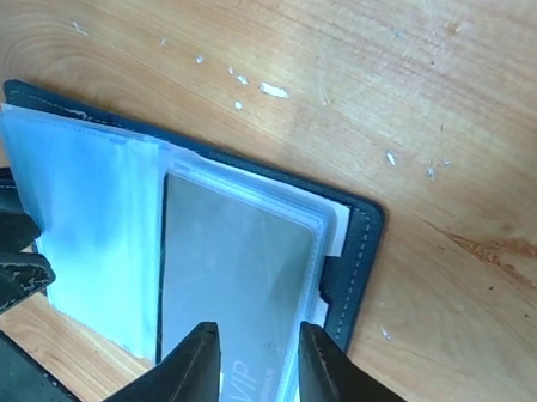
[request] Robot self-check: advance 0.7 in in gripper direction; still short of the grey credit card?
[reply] Yes.
